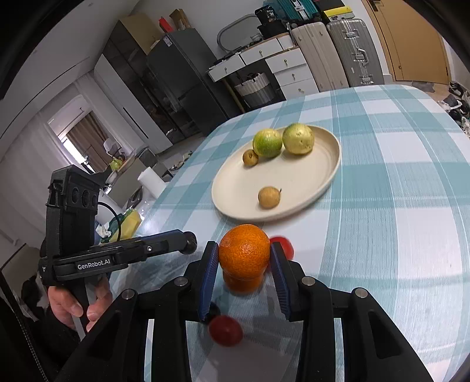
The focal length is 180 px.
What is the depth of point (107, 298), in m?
0.152
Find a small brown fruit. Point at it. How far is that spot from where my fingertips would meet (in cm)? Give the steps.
Where the fingertips would meet: pixel (245, 253), depth: about 12.9 cm
Small brown fruit: pixel (268, 195), depth: about 20.7 cm
Ahead = object depth - fingertip depth = 20.7 - 12.9 = 7.8 cm
Right of the fingertips: about 2.7 cm
Down from the fingertips: about -4.6 cm
Distance = sqrt(ahead^2 + right^2 + down^2) = sqrt(7.8^2 + 2.7^2 + (-4.6)^2) = 9.4 cm
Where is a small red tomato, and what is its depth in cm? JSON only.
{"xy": [226, 331], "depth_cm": 12.2}
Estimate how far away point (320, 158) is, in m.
0.233
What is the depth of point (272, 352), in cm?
11.2
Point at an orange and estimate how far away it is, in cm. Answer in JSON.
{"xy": [243, 248], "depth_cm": 11.2}
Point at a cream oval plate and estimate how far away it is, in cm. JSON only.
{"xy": [302, 178], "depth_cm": 22.8}
